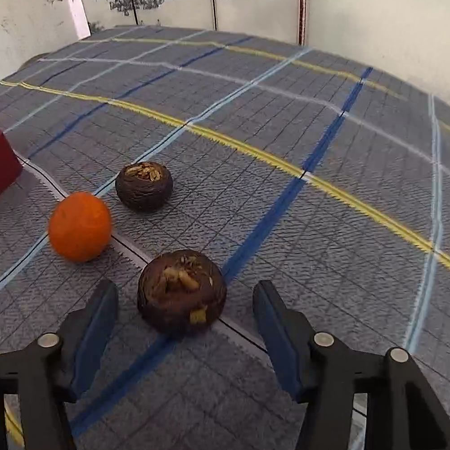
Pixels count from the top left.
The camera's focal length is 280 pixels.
breadth of the dark wrinkled fruit @ (x=142, y=186): 34 mm
the dark wrinkled fruit @ (x=142, y=186) to the orange fruit @ (x=80, y=222) straight line: 42 mm
